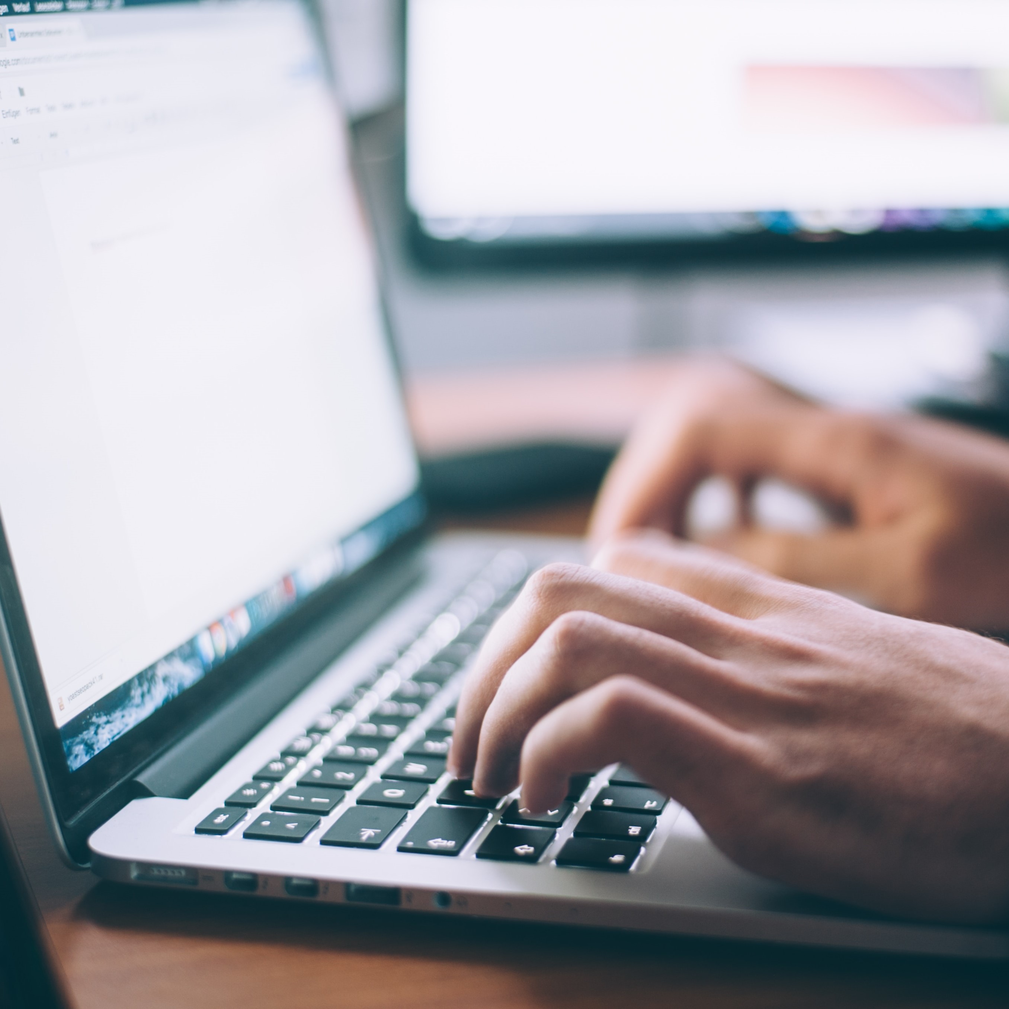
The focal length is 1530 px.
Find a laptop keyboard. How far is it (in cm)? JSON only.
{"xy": [409, 760], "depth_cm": 38.9}
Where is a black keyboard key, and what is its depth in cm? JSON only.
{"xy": [443, 830], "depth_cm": 35.4}
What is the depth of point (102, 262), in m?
0.400
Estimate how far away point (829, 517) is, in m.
0.528
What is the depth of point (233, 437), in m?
0.452
